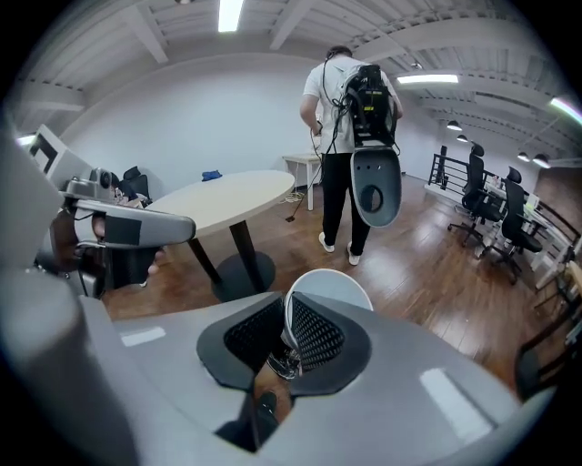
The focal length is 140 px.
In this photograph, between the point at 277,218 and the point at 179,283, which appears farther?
the point at 277,218

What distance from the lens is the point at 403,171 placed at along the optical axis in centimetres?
318.2

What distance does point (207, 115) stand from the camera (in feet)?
4.441

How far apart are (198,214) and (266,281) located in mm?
740

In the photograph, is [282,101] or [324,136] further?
[282,101]

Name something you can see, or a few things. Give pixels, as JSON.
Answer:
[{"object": "paper cup", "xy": [332, 290]}]

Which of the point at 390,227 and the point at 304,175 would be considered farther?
the point at 304,175

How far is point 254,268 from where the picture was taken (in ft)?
2.597

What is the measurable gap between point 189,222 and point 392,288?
1156 mm

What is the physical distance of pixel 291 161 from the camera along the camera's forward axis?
2.190m

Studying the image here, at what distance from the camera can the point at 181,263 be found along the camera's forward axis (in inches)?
44.92

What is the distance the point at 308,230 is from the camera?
1478 millimetres

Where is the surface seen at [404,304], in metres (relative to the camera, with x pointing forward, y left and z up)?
(0.699, -0.737, -0.513)

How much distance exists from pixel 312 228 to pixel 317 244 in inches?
10.23

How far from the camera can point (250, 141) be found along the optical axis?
1.785 meters

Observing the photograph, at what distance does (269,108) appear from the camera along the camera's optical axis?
1628mm

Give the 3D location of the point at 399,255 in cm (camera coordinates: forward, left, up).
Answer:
(105.1, -95.7, -24.9)

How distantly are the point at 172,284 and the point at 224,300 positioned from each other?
1.946ft
